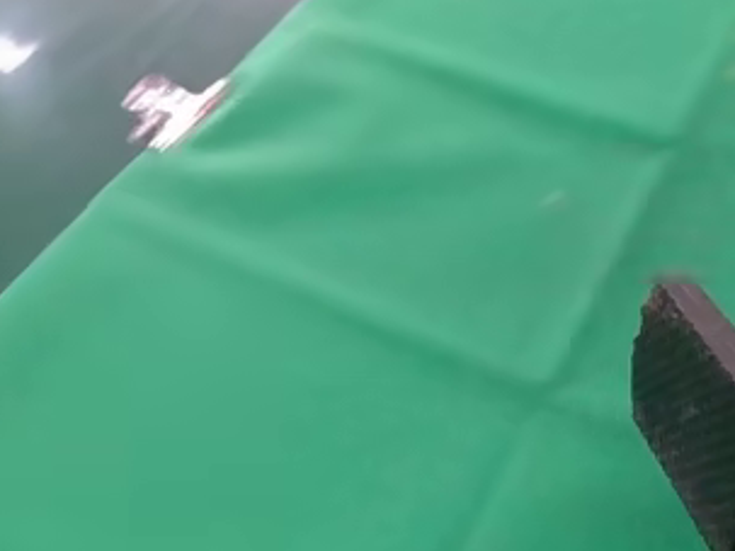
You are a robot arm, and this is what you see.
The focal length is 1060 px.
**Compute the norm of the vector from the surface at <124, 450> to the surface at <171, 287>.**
Looks like 130 mm.

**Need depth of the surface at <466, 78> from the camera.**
I'd say 899 mm.

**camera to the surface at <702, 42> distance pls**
About 970 mm from the camera.

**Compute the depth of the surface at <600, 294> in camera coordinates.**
748 mm, roughly.

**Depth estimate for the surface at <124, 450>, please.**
The surface at <124, 450> sits about 615 mm away.

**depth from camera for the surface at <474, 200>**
Estimated at 798 mm.

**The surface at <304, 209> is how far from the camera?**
It's about 766 mm away.

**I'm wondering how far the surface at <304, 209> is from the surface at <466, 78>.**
I'd say 218 mm.

